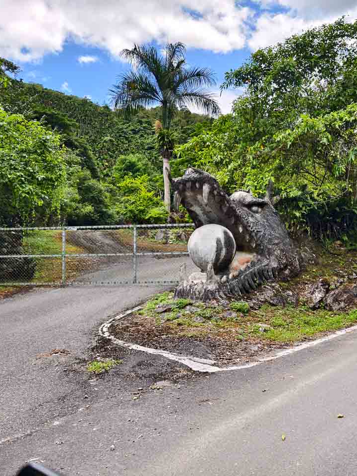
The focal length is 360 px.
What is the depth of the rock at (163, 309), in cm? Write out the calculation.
Opposite edges: (154, 310), (172, 307)
Physical size ≈ 32.1 cm
Size in pixels = √((172 - 154)² + (310 - 307)²) = 18 px
Distance from the camera = focal length × physical size / size in pixels = 360 × 32.1 / 18 = 642.0 cm
